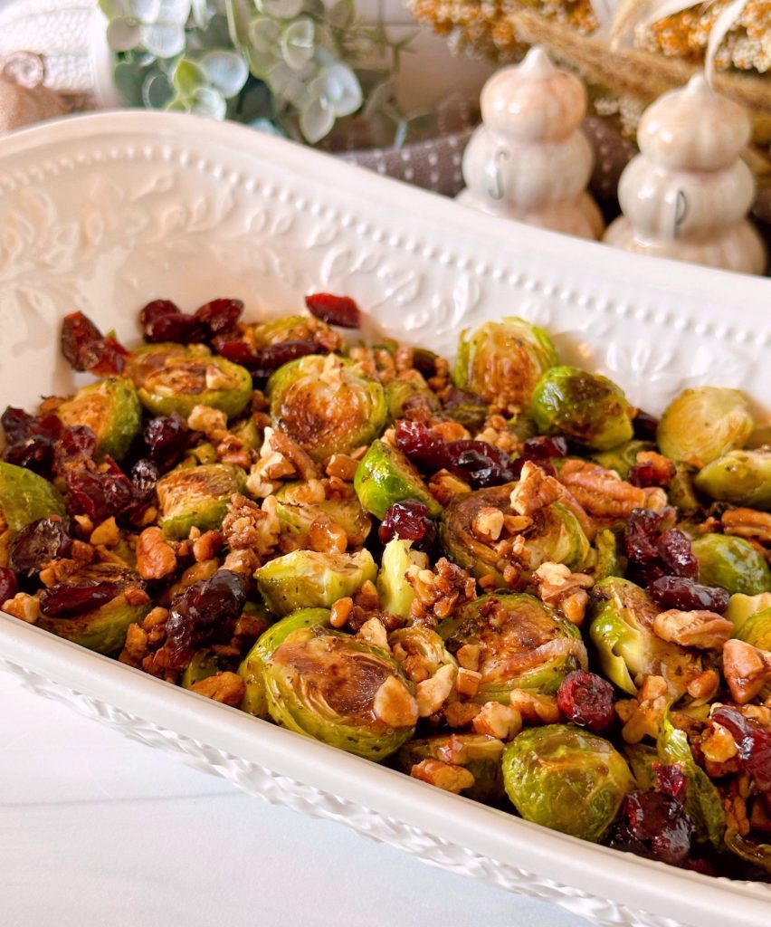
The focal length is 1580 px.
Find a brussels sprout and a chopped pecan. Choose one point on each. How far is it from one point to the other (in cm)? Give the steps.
Brussels sprout: at (338, 692), depth ≈ 31.5 cm
Chopped pecan: at (693, 628), depth ≈ 33.4 cm
Difference in the image plane ≈ 7.5 cm
Depth difference = 33.4 − 31.5 = 1.9 cm
Distance = √(difference in the image plane² + depth difference²) = √(7.5² + 1.9²) = 7.7 cm
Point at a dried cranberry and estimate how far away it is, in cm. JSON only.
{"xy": [202, 615], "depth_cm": 33.7}
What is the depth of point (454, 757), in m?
0.315
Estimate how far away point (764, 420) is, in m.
0.406
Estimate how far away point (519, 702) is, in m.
0.324
